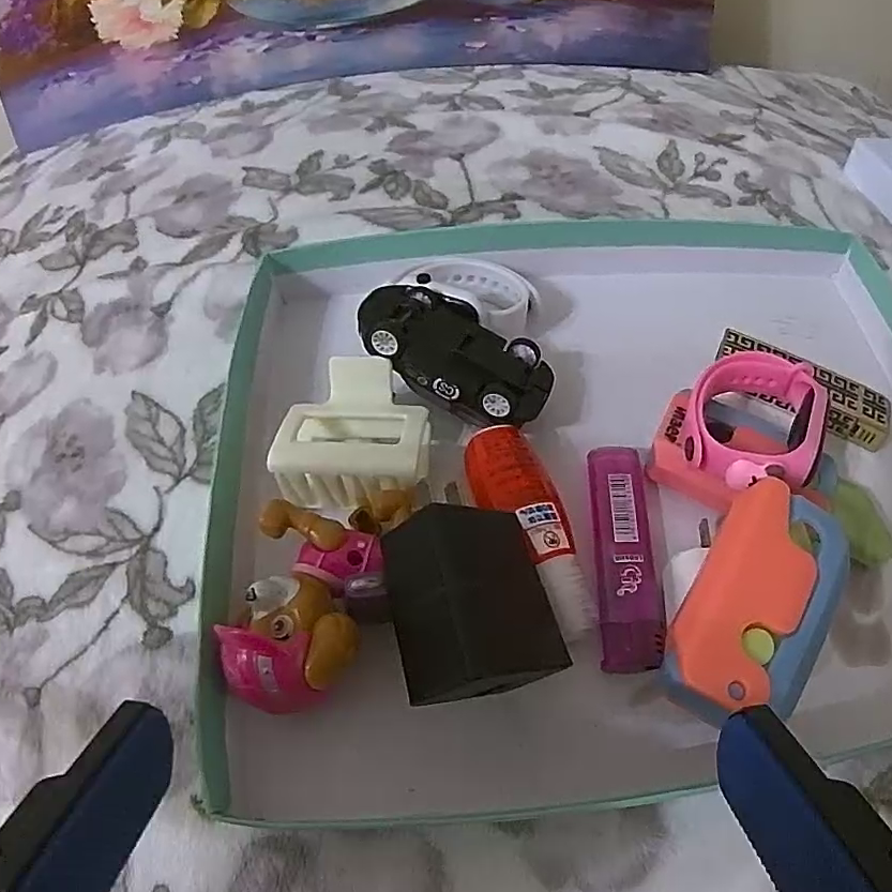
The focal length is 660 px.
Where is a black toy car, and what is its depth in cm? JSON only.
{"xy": [453, 354], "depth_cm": 22.6}
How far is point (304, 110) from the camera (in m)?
0.398
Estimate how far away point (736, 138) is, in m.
0.355
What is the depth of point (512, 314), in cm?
25.2
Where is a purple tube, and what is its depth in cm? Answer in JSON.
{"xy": [626, 558], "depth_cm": 20.9}
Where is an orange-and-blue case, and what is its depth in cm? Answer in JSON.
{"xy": [754, 604], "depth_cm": 16.0}
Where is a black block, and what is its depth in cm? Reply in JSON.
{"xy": [470, 604], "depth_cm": 17.0}
